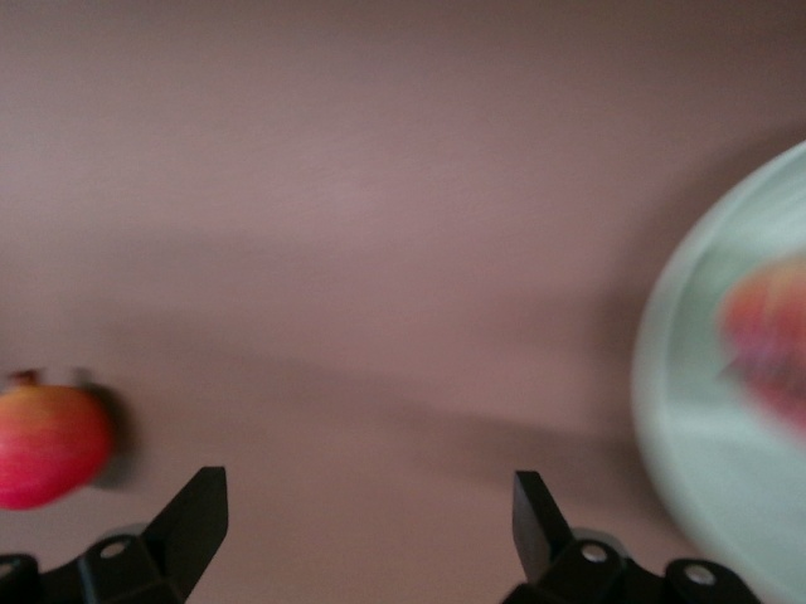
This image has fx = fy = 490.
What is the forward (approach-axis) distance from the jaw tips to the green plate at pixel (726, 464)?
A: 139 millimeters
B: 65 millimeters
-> B
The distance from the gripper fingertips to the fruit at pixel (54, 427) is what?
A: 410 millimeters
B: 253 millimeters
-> B
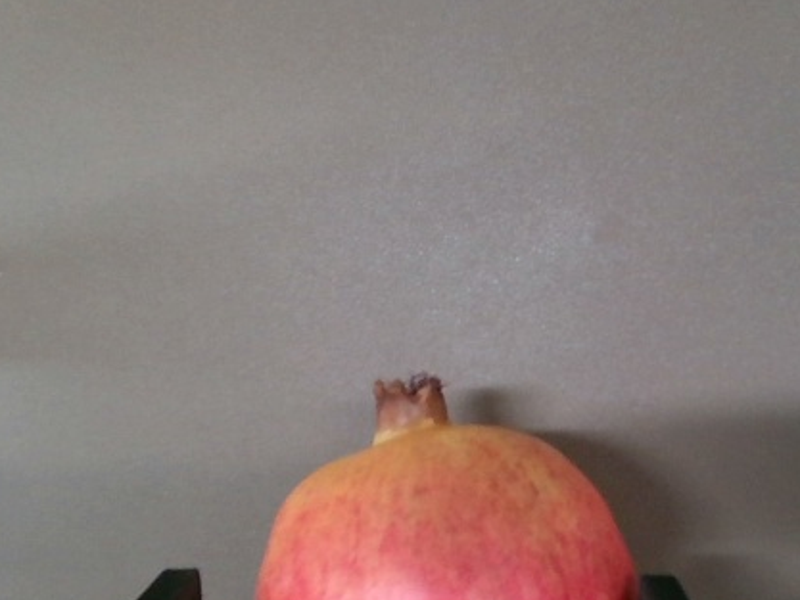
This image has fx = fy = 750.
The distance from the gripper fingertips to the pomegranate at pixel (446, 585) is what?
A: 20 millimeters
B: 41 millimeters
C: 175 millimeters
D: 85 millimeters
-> B
